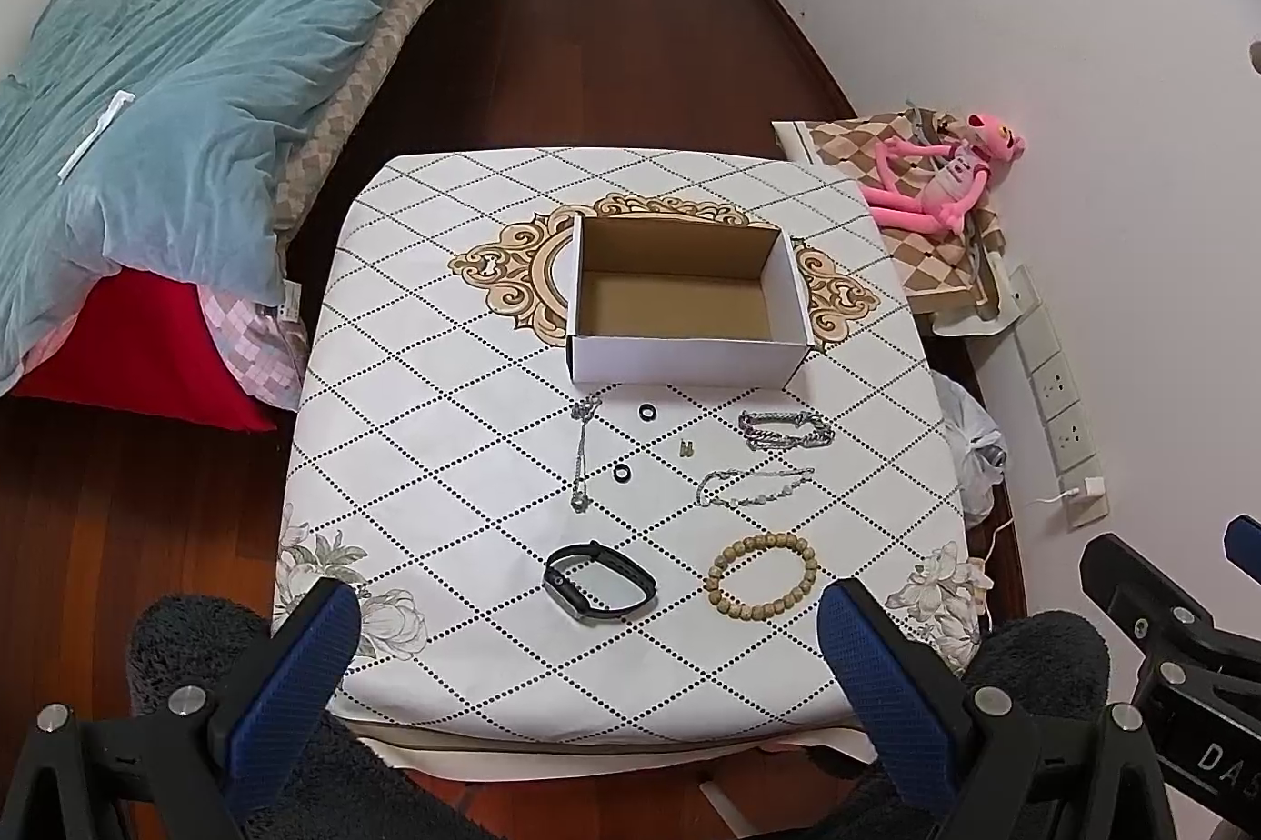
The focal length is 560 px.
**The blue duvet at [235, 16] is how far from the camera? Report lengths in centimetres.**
57.7 centimetres

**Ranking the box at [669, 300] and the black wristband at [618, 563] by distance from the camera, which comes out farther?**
the box

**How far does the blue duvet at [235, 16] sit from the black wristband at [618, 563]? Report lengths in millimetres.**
955 millimetres

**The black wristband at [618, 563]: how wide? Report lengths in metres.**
0.067 metres

